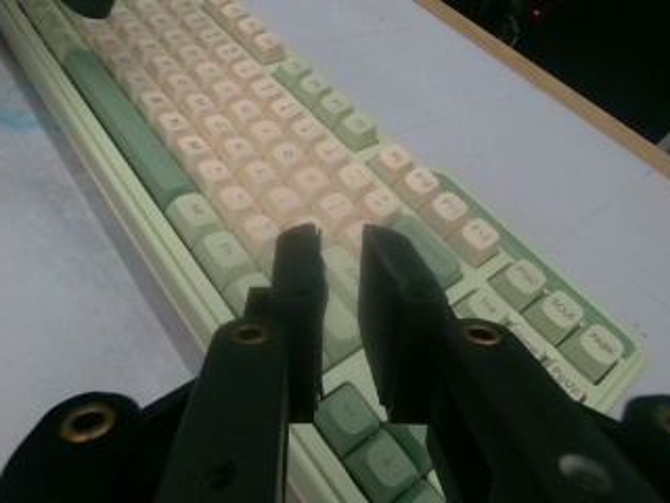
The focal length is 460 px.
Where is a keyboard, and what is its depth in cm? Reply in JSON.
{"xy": [231, 151], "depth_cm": 21.4}
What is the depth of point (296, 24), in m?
0.383
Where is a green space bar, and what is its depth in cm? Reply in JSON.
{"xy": [164, 177], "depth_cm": 19.7}
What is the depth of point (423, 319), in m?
0.076
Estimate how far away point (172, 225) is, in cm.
19.1
